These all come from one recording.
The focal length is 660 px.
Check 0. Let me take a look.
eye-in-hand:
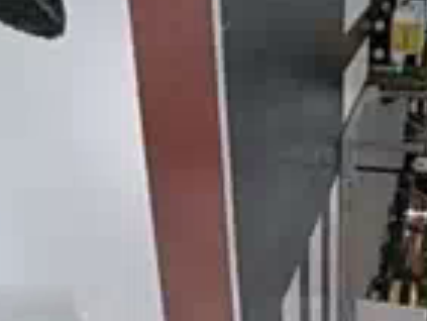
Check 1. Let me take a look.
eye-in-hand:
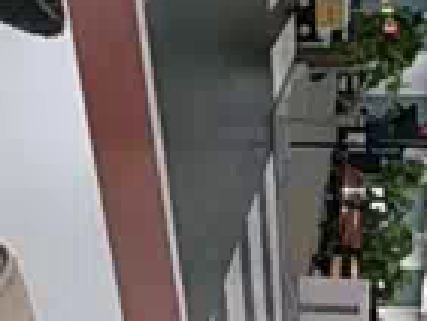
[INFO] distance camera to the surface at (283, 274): 7.14 m
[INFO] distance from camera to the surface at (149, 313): 3.31 m
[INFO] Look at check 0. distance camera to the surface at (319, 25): 5.40 m
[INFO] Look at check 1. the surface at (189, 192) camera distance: 3.97 m
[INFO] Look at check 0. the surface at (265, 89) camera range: 4.04 m
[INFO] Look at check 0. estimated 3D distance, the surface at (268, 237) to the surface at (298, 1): 1.69 m
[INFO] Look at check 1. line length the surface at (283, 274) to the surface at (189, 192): 3.46 m
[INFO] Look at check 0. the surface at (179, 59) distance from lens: 2.81 m
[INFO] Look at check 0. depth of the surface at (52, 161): 0.45 m
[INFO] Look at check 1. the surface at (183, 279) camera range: 3.82 m
